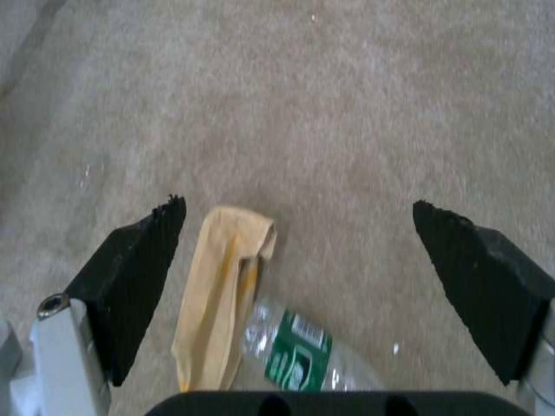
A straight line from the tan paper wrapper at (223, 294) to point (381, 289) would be 0.19 m long.
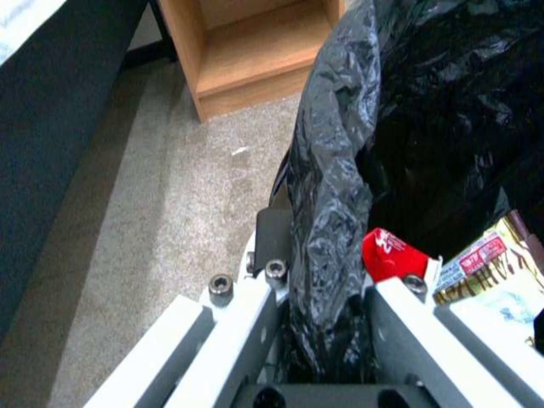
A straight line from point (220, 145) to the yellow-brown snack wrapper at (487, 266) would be 0.59 m long.
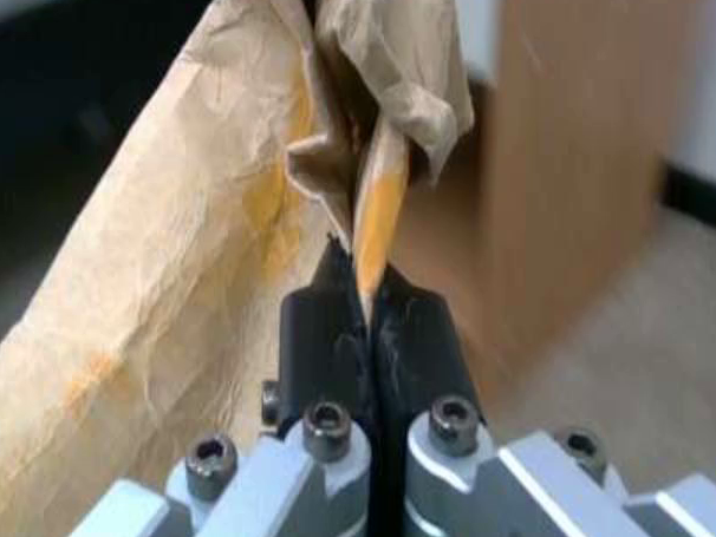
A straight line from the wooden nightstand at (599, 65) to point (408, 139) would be 0.50 m long.
